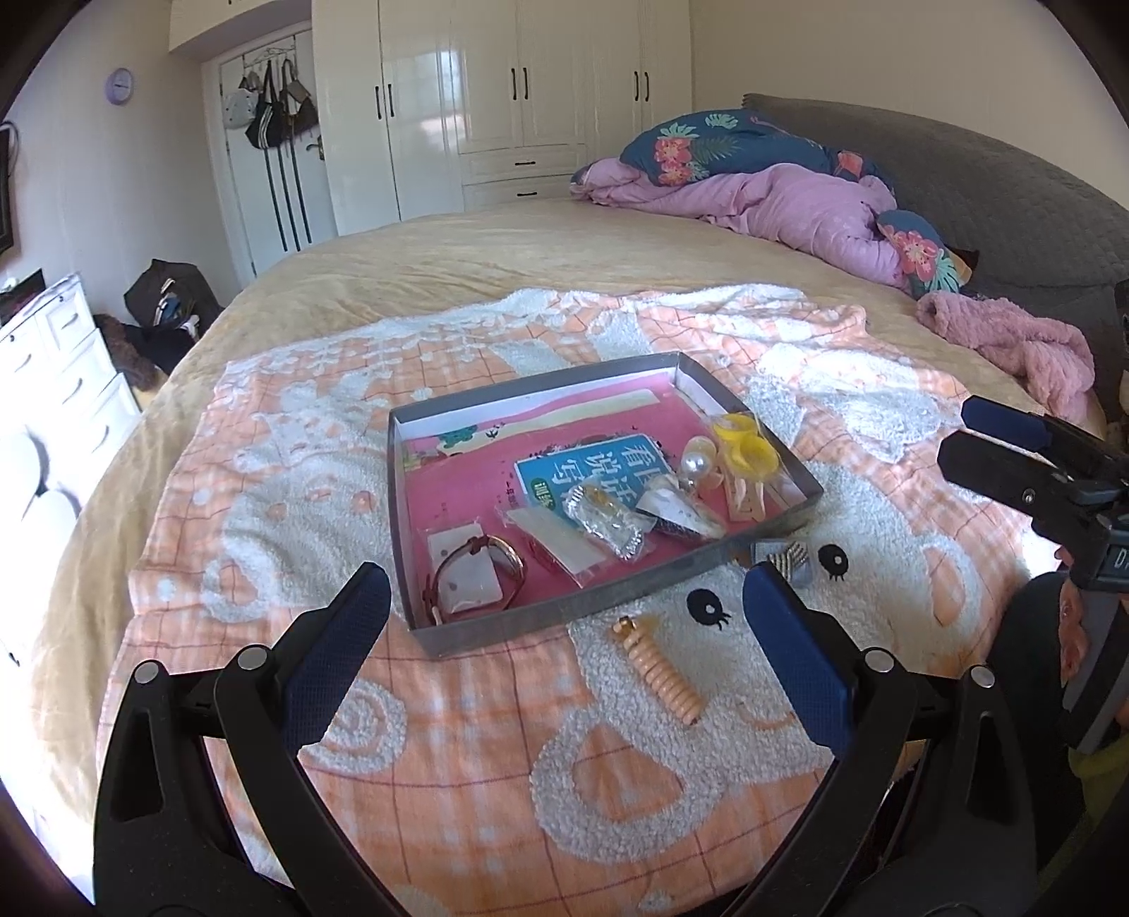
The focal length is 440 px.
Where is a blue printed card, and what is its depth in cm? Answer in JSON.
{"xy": [625, 463], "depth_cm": 36.3}
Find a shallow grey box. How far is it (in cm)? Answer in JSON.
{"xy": [480, 405], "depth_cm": 40.4}
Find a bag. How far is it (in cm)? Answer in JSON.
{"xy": [268, 132], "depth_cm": 184.7}
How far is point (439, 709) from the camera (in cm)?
20.9
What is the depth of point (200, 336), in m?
1.366
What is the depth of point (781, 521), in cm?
27.7
